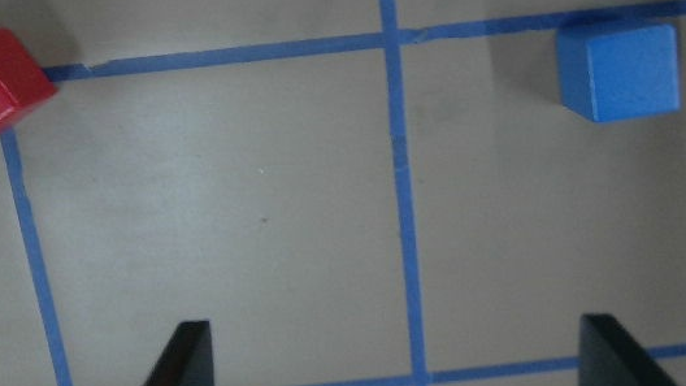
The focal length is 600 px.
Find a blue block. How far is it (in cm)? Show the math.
Position in the image: (617, 66)
Edges: (559, 75), (676, 66)
Apparent size = √((676 − 559)² + (75 − 66)²) = 117 px
True size ≈ 6.5 cm
Depth = focal length × true size ÷ apparent size = 600 × 6.5 ÷ 117 = 33.3 cm
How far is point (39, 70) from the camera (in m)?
0.367
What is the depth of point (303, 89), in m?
0.381
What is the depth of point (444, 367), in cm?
42.7
